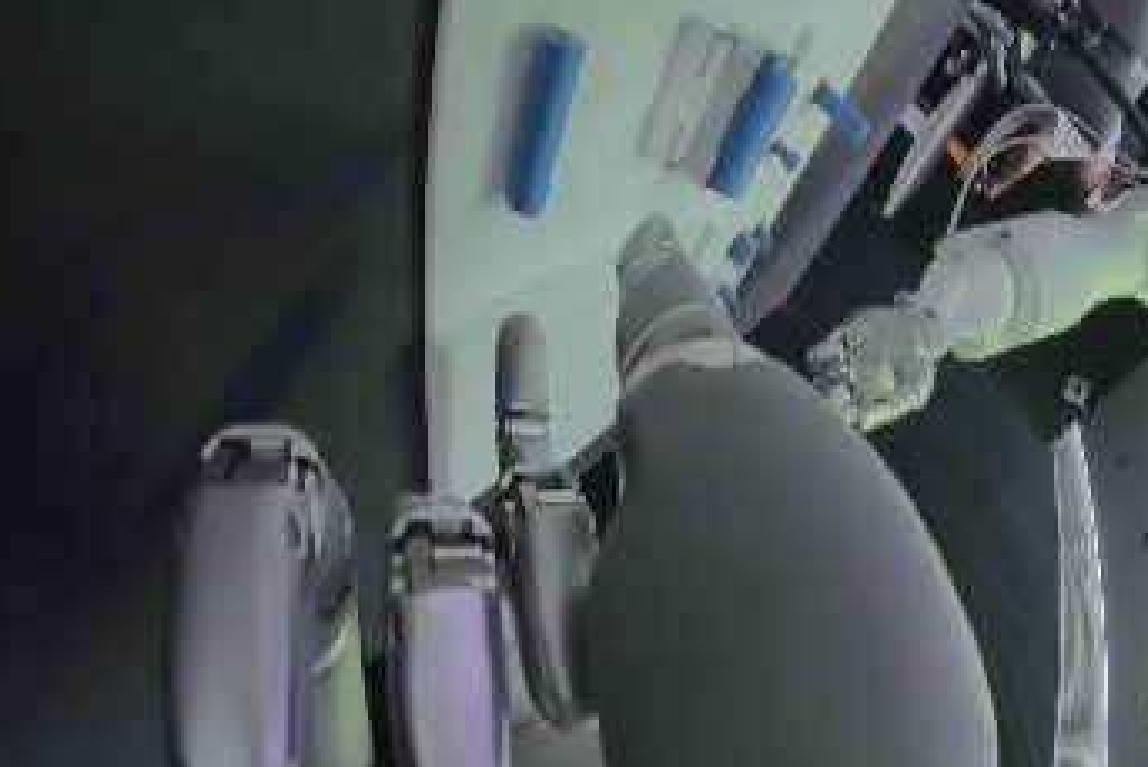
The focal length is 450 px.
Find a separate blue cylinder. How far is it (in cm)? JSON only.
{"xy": [557, 58], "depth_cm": 10.8}
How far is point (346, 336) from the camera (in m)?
0.140
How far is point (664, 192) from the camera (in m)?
0.229
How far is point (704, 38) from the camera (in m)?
0.152
